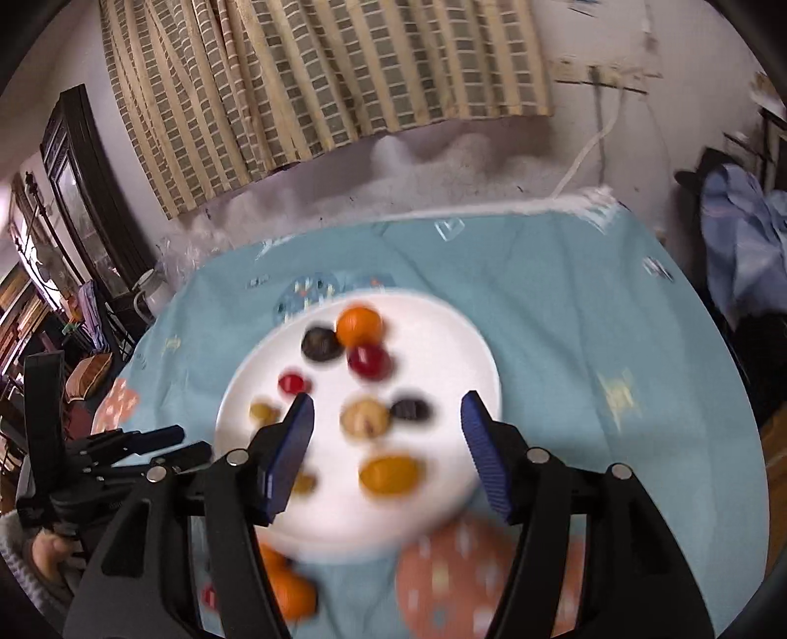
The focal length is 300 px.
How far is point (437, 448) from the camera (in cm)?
20.9
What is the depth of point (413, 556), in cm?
15.8
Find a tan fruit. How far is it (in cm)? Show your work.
Pixel: (365, 418)
Edge pixels: (355, 399), (374, 439)
Span in the image = sqrt((374 - 355)^2 + (439 - 399)^2) = 44 px
Actual span: about 3.3 cm
Distance from the camera = focal length * actual span / span in the image = 300 * 3.3 / 44 = 22.5 cm
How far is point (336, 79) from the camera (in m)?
0.599
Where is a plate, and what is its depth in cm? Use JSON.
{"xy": [443, 354], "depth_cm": 26.0}
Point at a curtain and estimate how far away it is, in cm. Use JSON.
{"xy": [320, 74], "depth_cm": 57.4}
